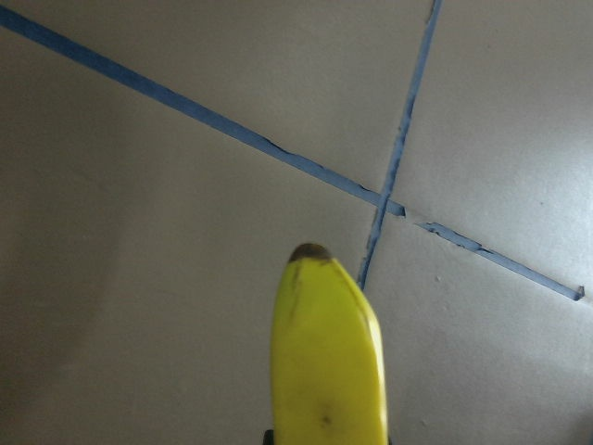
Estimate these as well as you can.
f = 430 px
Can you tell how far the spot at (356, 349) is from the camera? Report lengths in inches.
4.9 inches
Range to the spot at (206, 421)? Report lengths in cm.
28.5 centimetres
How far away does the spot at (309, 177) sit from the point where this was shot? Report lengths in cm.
31.9 centimetres
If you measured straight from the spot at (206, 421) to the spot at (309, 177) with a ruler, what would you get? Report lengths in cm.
18.2 centimetres
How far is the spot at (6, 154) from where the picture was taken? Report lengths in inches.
9.0 inches
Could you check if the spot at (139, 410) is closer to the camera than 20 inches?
yep
